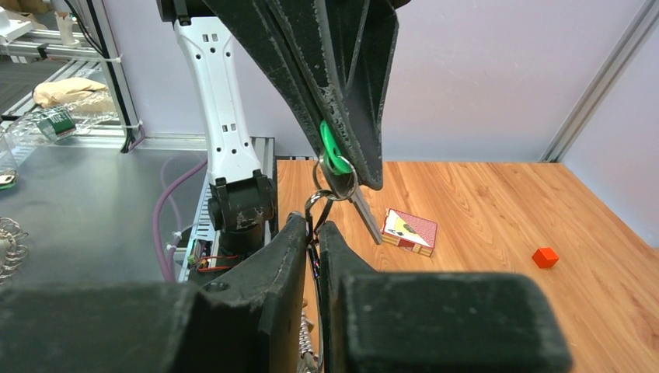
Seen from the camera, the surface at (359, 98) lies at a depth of 0.131 m.
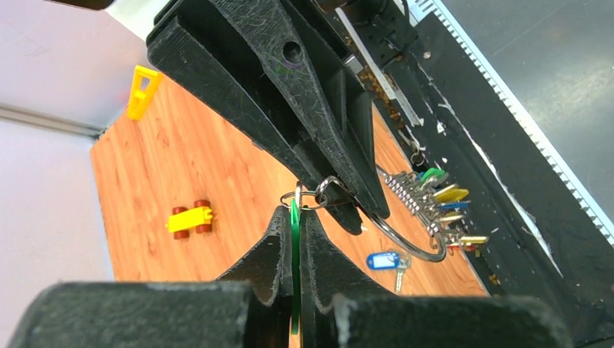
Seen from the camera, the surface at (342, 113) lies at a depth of 0.170 m.
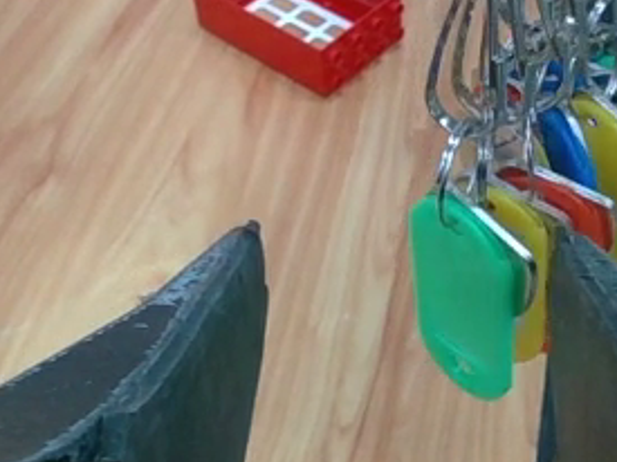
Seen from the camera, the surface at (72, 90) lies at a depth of 0.526 m.
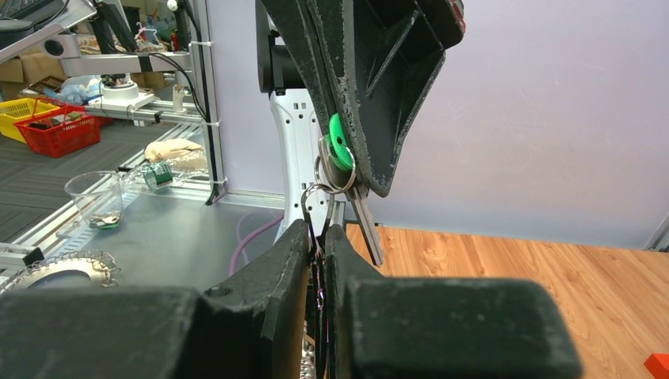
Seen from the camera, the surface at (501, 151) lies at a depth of 0.699 m.
